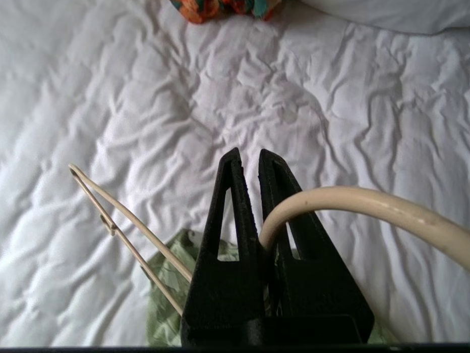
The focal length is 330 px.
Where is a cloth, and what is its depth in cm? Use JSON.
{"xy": [202, 5], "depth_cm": 60.9}
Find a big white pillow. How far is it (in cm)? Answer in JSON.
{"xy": [421, 11], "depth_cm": 60.8}
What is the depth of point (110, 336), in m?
0.437
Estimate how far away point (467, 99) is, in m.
0.603
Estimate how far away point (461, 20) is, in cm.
62.0
